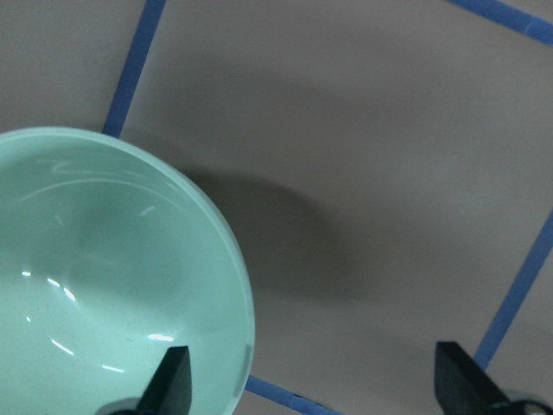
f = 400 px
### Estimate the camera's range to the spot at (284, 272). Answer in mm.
I'd estimate 220 mm.

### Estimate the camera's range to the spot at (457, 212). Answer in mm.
I'd estimate 211 mm.

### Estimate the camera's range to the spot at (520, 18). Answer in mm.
I'd estimate 192 mm.

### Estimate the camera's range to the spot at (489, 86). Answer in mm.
I'd estimate 198 mm.

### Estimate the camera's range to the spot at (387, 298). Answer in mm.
I'd estimate 220 mm.

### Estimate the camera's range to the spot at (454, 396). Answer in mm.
I'd estimate 130 mm.

